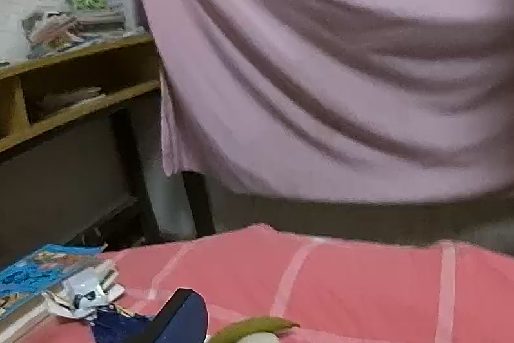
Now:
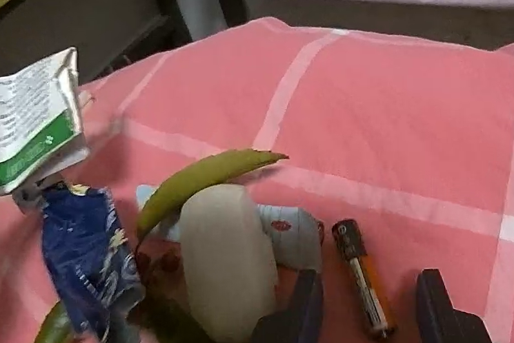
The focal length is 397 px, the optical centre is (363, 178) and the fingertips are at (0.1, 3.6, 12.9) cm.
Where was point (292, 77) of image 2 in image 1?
[291, 272]
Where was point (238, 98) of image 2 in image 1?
[254, 285]
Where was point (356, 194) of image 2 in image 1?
out of view
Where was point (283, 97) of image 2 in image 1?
[287, 285]
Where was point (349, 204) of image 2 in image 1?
out of view
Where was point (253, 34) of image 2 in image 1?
[255, 237]
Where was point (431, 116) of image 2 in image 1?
[385, 295]
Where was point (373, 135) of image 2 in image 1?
[349, 309]
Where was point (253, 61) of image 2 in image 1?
[260, 259]
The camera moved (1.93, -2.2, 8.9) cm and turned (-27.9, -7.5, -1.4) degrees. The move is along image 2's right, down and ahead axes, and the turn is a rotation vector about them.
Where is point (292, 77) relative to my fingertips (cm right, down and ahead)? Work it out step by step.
Match in image 1: (291, 272)
Lens distortion: small
Without the rotation = (291, 272) rotated by (27.9, 7.5, 1.4) degrees = (345, 73)
Parallax in x = 345 - 292 = 53 px
Pixels from centre = 345 - 363 = -18 px
Depth = (focal length * move right - pixels from centre * move ahead) / parallax = (397 * 1.93 - (-18) * 8.9) / 53 = (766.21 - (-160.2)) / 53 = 926.41 / 53 = 17.5 cm
Right of the camera ≈ -3.3 cm
Down from the camera ≈ -4.6 cm
From the fingertips = (right, down, depth) - fingertips = (-3.3, -4.6, 17.5) - (0.1, 3.6, 12.9) = (-3.4, -8.2, 4.6) cm
Between the fingers? no
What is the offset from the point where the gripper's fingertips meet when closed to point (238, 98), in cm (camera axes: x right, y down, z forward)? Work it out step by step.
Match in image 1: (254, 285)
Lens distortion: small
Without the rotation = (254, 285) rotated by (27.9, 7.5, 1.4) degrees = (310, 85)
Parallax in x = 310 - 238 = 72 px
Pixels from centre = 310 - 363 = -53 px
Depth = (focal length * move right - pixels from centre * move ahead) / parallax = (397 * 1.93 - (-53) * 8.9) / 72 = (766.21 - (-471.7)) / 72 = 1237.91 / 72 = 17.2 cm
Right of the camera ≈ -5.7 cm
Down from the camera ≈ -3.6 cm
From the fingertips = (right, down, depth) - fingertips = (-5.7, -3.6, 17.2) - (0.1, 3.6, 12.9) = (-5.8, -7.2, 4.3) cm
Between the fingers? no
